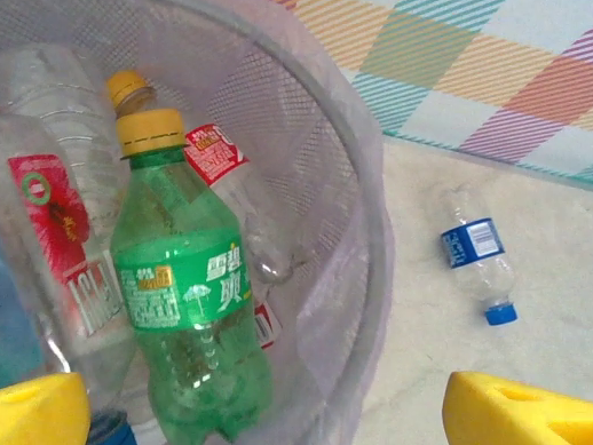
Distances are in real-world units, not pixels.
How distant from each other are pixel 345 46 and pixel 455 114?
0.565 feet

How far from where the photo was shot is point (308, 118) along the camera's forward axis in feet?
0.72

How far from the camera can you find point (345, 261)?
19.7 centimetres

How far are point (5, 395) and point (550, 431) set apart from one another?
89 mm

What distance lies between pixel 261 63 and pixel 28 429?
20.4cm

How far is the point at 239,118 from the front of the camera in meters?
0.26

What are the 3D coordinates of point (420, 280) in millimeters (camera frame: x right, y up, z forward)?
(140, -66, 521)

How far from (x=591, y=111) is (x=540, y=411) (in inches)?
22.15

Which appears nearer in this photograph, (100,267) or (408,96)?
(100,267)

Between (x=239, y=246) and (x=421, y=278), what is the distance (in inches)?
14.14

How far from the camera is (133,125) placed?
188 millimetres

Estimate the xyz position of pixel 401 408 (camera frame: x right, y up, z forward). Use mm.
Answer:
(106, -191, 464)

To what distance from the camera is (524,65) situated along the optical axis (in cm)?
47.4

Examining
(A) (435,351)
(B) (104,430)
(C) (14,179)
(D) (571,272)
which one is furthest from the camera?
(D) (571,272)

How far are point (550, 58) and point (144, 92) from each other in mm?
405

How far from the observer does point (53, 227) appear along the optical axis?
170 mm

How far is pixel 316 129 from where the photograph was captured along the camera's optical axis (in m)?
0.22

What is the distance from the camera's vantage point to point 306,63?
0.717ft

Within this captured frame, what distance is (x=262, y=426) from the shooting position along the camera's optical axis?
0.18m

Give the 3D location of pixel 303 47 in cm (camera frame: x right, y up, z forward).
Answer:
(0.3, 8.5, 22.0)

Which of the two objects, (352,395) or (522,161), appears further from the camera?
(522,161)

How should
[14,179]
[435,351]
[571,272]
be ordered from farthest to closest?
[571,272] > [435,351] > [14,179]

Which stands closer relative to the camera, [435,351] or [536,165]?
[435,351]
